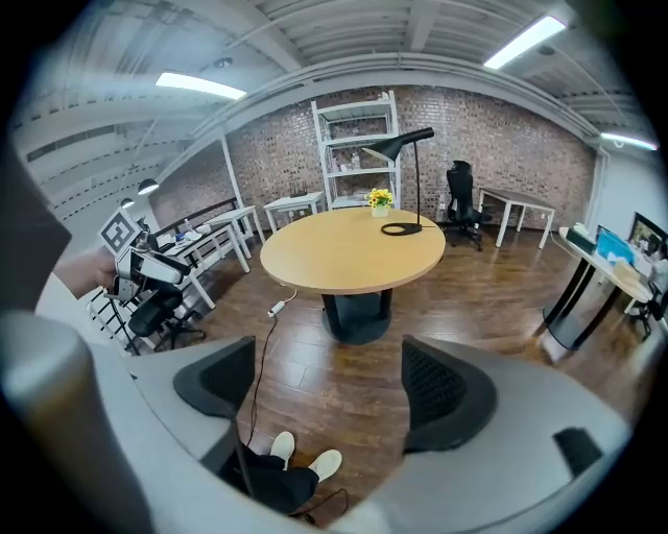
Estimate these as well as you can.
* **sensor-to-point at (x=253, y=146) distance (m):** 2.50
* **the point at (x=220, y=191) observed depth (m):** 3.21
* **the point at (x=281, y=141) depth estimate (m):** 2.38
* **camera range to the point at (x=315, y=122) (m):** 1.61
